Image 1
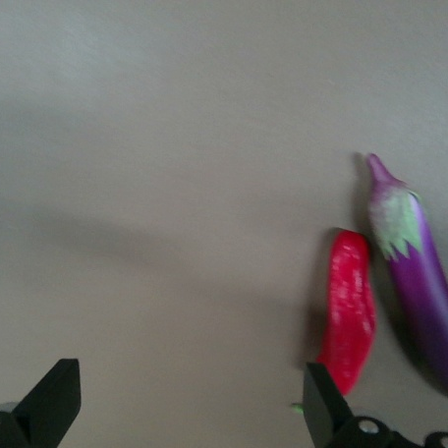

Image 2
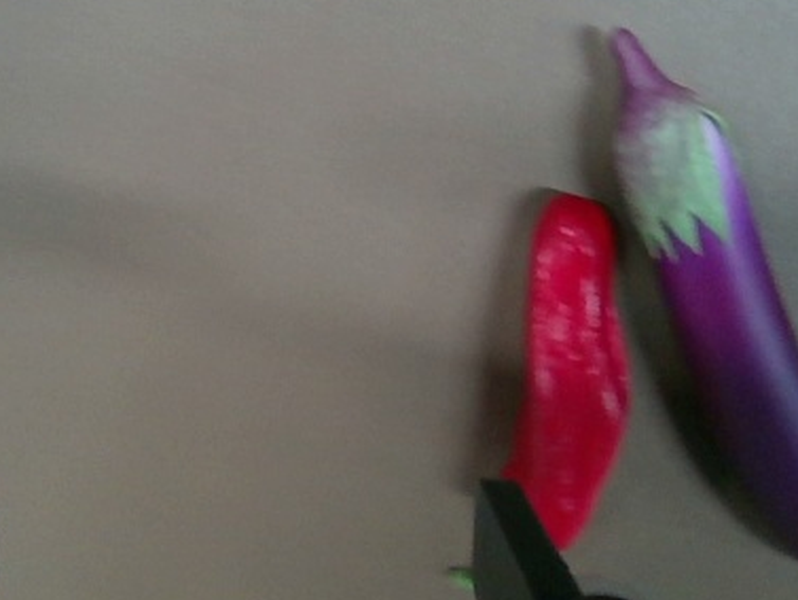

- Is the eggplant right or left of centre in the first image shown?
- right
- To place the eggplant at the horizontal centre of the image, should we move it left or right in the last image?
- left
